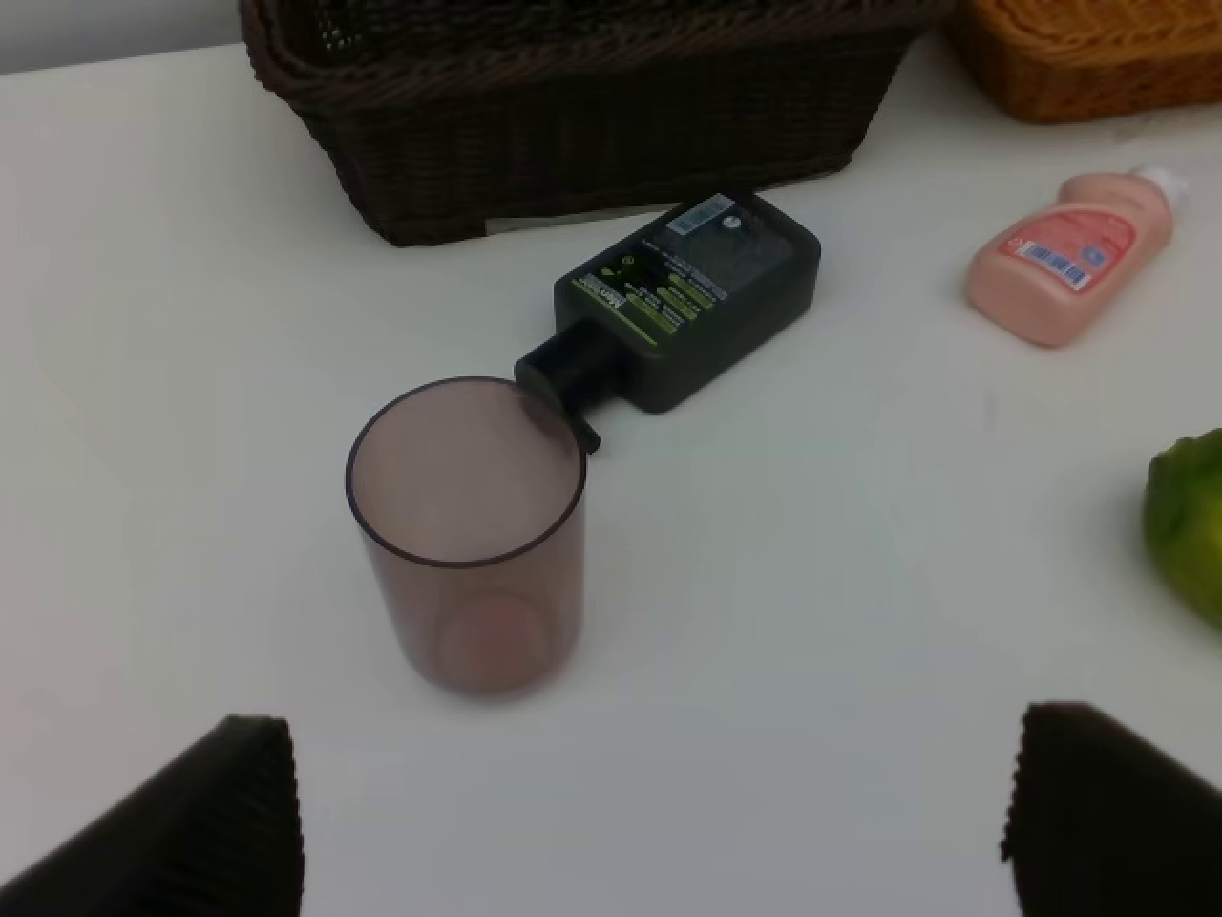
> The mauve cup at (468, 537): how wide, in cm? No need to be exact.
6
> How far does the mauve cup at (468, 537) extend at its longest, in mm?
105
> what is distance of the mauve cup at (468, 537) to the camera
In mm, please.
392
